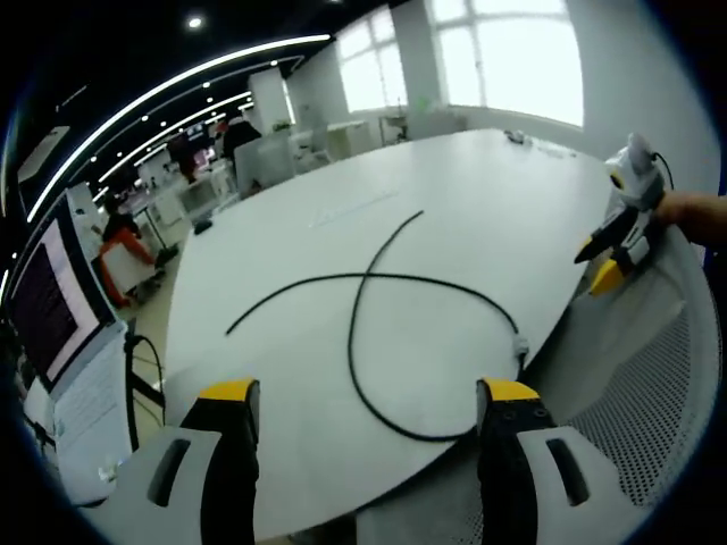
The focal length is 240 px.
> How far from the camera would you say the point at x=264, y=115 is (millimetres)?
4165 mm.
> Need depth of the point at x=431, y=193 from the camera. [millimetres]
683 mm.
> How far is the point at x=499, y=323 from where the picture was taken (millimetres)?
315 mm.
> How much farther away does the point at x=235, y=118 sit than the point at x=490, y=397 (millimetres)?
1818 mm.
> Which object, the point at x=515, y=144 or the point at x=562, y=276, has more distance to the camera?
The point at x=515, y=144.
